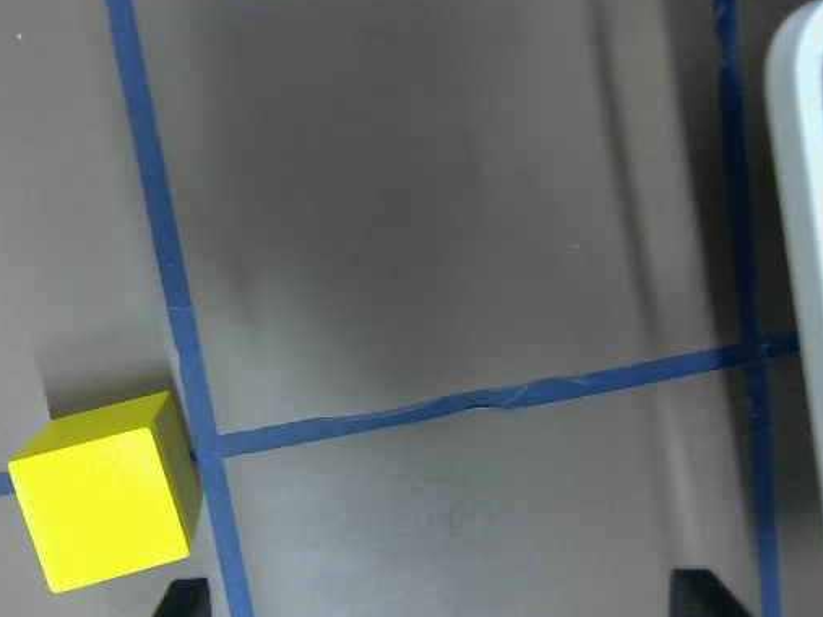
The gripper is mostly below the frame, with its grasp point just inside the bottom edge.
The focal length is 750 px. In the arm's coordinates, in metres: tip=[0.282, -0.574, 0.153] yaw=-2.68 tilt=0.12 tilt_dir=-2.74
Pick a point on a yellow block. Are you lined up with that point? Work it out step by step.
Yellow block: pixel (106, 481)
Where the gripper would land: (361, 411)
Offset right in the image: about -0.093 m
Offset up in the image: about -0.007 m
Image right, in the arm's axes = (cos(yaw), sin(yaw)) = (cos(-2.68), sin(-2.68)) = (-0.895, -0.445)
Image up, in the arm's axes = (-sin(yaw), cos(yaw)) = (0.445, -0.895)
Move = offset right * image right + offset up * image up = -0.093 * (-0.895, -0.445) + (-0.007) * (0.445, -0.895) = (0.080, 0.048) m
Goal = tip + move = (0.282, -0.574) + (0.080, 0.048) = (0.362, -0.526) m
Distance to move = sqrt(0.080^2 + 0.048^2) = 0.093 m
Lined up (within 0.02 m)? 0.093 >= 0.02, so no
